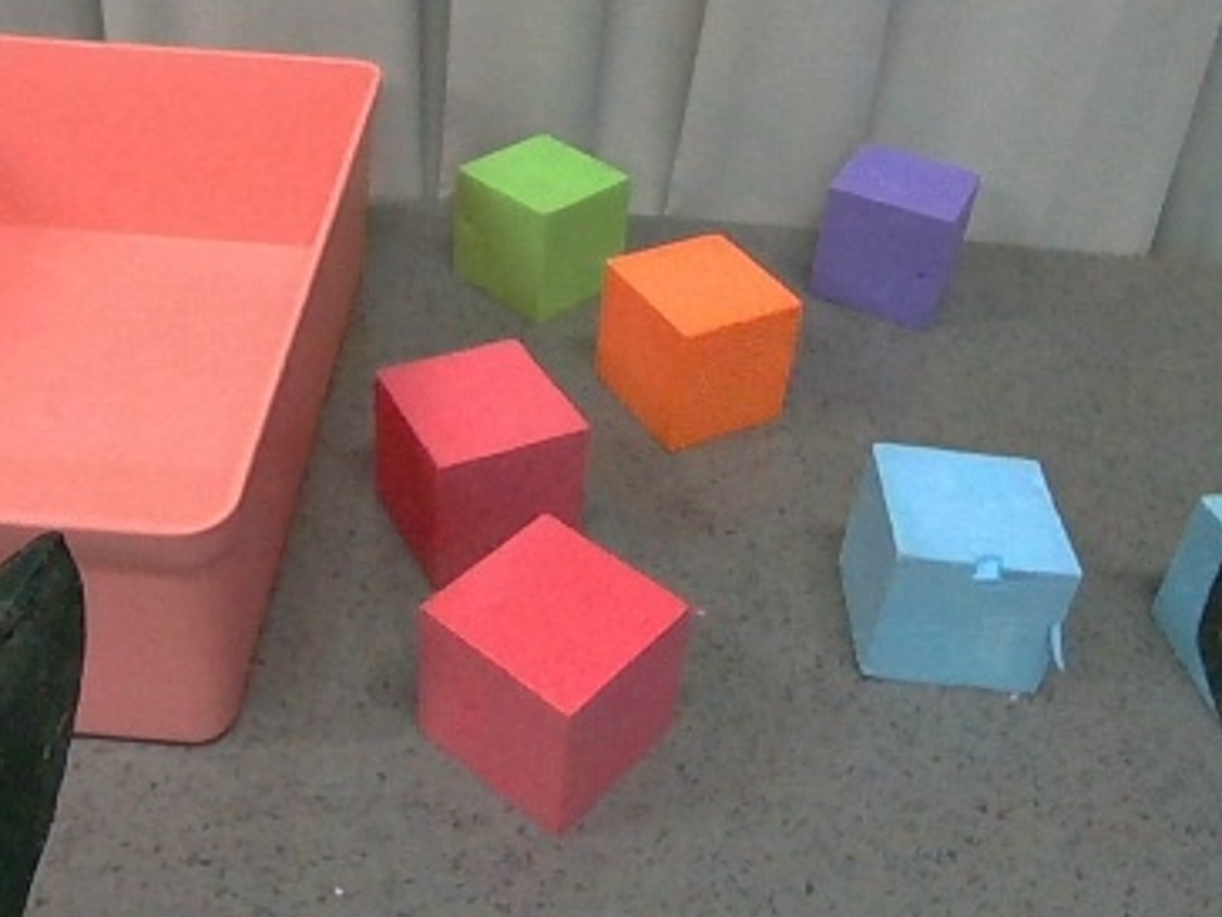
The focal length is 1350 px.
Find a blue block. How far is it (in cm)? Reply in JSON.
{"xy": [961, 572], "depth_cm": 43.2}
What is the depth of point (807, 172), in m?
0.72
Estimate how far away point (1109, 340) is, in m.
0.66
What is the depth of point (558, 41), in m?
0.68
